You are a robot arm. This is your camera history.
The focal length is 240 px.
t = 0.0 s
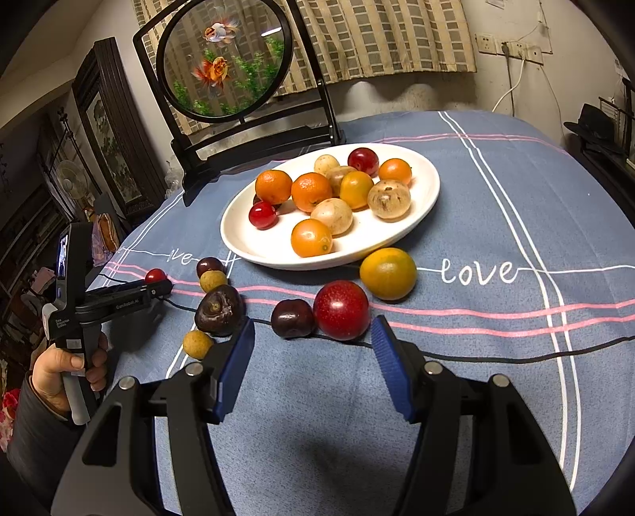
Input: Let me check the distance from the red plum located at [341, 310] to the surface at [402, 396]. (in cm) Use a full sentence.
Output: The actual distance between the red plum located at [341, 310] and the surface at [402, 396] is close to 7.9 cm.
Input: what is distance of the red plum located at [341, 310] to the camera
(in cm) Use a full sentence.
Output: Looking through the camera, the red plum located at [341, 310] is about 14.7 cm away.
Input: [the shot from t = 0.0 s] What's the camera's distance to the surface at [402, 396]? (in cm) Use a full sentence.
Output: The distance between the camera and the surface at [402, 396] comes out to 7.1 cm.
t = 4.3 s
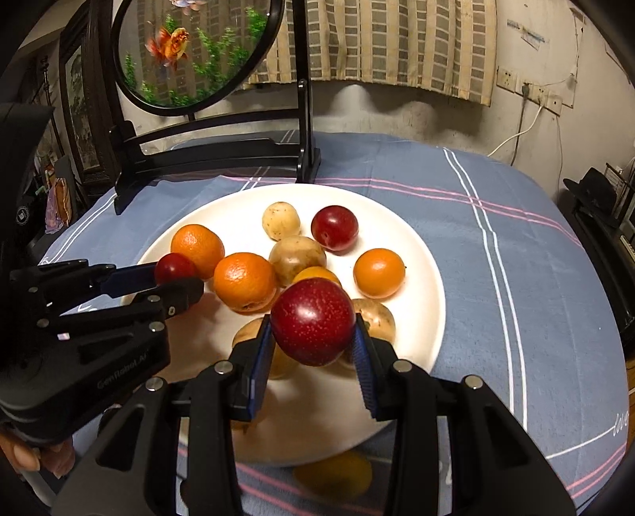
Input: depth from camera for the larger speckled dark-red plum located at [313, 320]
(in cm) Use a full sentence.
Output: Seen from the camera, the larger speckled dark-red plum located at [313, 320] lies at a depth of 9.4 cm.
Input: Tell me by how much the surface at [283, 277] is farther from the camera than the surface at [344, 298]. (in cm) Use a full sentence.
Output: Behind the surface at [344, 298], at a greater camera distance, sits the surface at [283, 277], by 7.5 cm.
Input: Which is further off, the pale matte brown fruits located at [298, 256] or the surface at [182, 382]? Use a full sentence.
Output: Of the pair the pale matte brown fruits located at [298, 256] and the surface at [182, 382], the one farther out is the pale matte brown fruits located at [298, 256].
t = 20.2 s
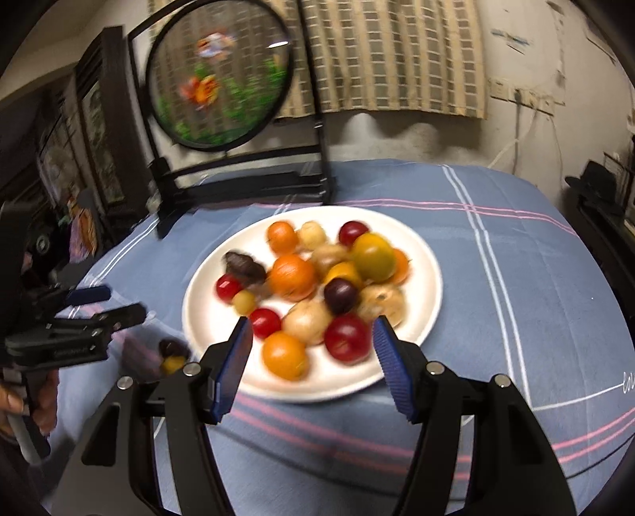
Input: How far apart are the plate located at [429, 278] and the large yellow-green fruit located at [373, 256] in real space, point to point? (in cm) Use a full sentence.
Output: Between the plate located at [429, 278] and the large yellow-green fruit located at [373, 256], the distance is 6.5 cm.
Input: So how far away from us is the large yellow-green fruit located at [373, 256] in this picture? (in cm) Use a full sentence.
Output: The distance from the camera to the large yellow-green fruit located at [373, 256] is 19.2 cm.
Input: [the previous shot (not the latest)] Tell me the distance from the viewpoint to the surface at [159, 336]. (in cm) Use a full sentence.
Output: Measured from the camera, the surface at [159, 336] is 7.3 cm away.
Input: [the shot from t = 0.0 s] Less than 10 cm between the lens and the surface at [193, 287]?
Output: no
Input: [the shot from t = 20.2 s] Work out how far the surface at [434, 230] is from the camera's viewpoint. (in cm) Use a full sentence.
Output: The depth of the surface at [434, 230] is 28.6 cm.
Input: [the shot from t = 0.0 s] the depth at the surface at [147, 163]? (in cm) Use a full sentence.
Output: The z-distance from the camera to the surface at [147, 163] is 120.4 cm.
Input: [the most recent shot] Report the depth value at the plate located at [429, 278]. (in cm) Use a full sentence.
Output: The camera sees the plate located at [429, 278] at a depth of 20.9 cm.
